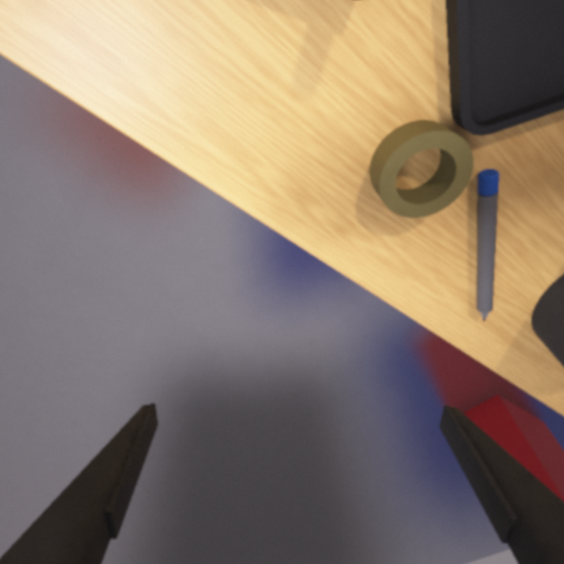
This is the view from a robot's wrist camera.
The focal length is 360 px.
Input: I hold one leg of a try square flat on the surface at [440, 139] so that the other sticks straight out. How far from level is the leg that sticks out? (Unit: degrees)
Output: 90
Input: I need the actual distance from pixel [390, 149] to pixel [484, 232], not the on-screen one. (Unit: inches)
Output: 3.6
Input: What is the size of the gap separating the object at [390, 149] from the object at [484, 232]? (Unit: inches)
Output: 0.6
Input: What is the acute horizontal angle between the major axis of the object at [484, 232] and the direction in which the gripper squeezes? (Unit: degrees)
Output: 71
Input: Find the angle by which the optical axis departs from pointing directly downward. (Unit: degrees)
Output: 41
